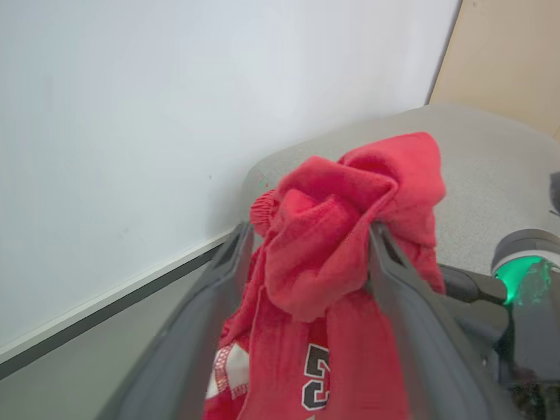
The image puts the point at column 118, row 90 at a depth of 47 cm.
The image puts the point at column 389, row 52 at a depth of 99 cm.
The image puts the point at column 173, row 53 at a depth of 50 cm.
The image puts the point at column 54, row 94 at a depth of 41 cm.
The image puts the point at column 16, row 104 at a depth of 39 cm.
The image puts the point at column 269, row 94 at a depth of 71 cm.
